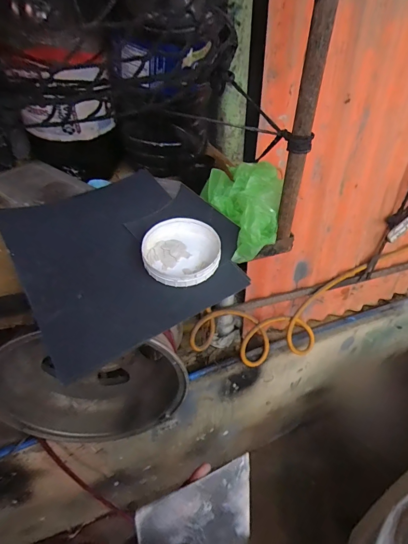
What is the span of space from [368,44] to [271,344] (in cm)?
80.1

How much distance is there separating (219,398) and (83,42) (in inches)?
38.47

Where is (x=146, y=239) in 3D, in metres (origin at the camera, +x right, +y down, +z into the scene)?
(-0.073, -0.041, 0.412)

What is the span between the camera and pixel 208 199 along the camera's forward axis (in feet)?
1.444

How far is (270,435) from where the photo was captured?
145.1 cm

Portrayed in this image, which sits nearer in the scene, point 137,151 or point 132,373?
point 137,151

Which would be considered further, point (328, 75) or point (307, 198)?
point (307, 198)

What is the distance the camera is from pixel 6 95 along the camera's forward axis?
0.540m

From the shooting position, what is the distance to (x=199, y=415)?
43.21 inches

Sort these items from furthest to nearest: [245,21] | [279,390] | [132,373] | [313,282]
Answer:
1. [279,390]
2. [313,282]
3. [132,373]
4. [245,21]

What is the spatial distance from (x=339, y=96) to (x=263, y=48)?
21.6cm

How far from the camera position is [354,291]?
111.0 centimetres

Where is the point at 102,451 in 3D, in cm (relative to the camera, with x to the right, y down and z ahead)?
(-31.7, 56.2, 101.3)

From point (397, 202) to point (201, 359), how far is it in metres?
0.741

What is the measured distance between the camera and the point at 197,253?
410 millimetres

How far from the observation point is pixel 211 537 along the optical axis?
0.332m

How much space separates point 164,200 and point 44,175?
0.250 meters

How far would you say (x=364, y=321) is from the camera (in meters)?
1.121

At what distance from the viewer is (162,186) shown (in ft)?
1.623

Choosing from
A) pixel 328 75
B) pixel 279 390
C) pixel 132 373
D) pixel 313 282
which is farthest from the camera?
pixel 279 390

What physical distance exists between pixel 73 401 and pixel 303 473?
1.113 m

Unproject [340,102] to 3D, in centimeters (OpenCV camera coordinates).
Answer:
(30.6, -38.1, 72.4)

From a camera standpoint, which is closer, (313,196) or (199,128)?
(199,128)
